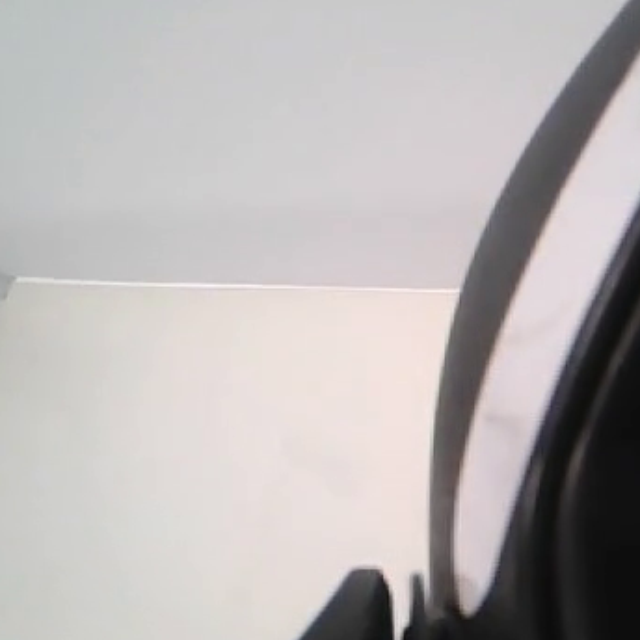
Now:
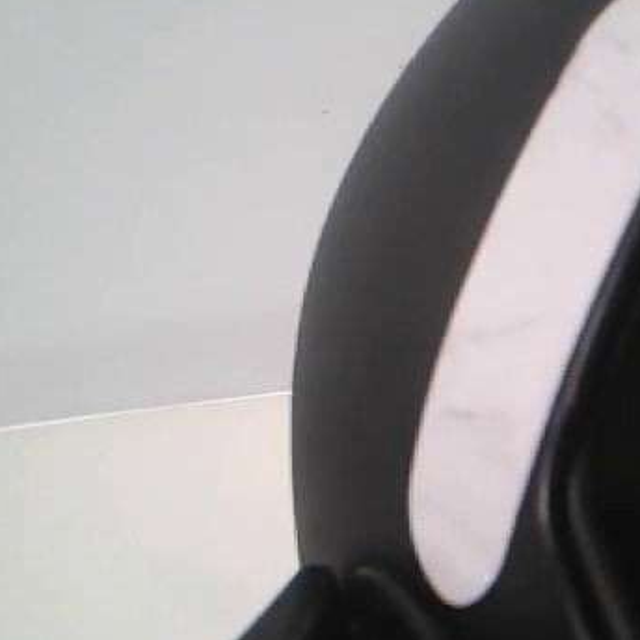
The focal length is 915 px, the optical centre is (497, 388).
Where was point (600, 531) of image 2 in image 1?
moved
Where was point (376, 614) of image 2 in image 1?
on the gripper
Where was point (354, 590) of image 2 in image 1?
on the gripper
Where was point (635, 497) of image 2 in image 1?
moved
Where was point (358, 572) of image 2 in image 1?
on the gripper
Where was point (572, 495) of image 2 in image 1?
moved
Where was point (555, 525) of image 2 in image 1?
moved
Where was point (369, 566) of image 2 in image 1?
on the gripper
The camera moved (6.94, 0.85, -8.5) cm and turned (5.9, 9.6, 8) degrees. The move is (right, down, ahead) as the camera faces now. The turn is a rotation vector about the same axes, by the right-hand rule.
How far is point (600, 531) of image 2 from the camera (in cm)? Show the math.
Match in image 1: it moved, so can't triangulate
Estimated depth ≈ 7.9 cm
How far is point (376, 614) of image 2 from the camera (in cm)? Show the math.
Match in image 1: it moves with the camera, so can't triangulate
Estimated depth ≈ 9.7 cm
